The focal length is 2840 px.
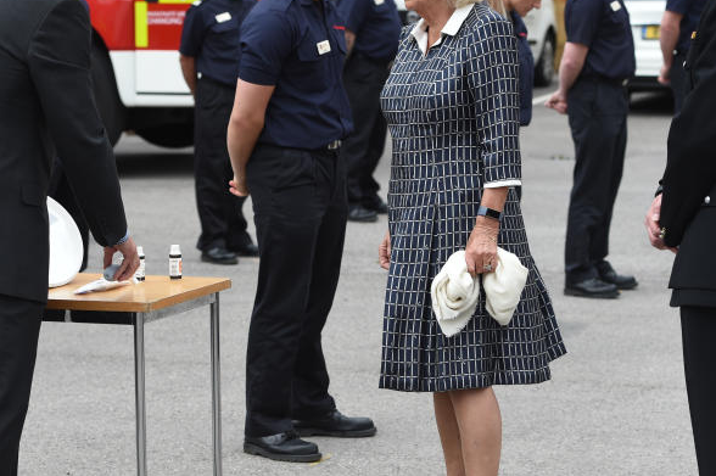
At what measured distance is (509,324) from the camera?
27.0 ft

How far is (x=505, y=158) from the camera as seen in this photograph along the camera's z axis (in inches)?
320

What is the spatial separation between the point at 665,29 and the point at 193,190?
728cm

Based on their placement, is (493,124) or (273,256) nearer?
(493,124)

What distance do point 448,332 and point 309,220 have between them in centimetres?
233

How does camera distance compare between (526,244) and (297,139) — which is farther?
(297,139)

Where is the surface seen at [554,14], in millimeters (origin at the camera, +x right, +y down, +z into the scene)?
(3041, -3465, 43936)

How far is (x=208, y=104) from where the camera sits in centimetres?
1852

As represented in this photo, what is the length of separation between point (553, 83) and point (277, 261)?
33.9 meters

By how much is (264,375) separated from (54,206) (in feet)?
6.70

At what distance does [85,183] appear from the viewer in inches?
295

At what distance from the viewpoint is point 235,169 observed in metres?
10.5

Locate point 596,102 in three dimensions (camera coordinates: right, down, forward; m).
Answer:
(1.33, -0.75, 15.83)

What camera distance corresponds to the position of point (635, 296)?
15838 millimetres

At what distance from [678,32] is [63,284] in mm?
9755

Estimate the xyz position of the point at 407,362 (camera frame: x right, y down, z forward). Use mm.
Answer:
(143, 361, 8265)

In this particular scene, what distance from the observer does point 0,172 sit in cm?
732

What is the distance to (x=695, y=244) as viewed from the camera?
6.96 m

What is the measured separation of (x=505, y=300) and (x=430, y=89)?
69 cm

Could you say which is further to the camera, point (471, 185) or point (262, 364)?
point (262, 364)

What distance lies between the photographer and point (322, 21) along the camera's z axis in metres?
10.6
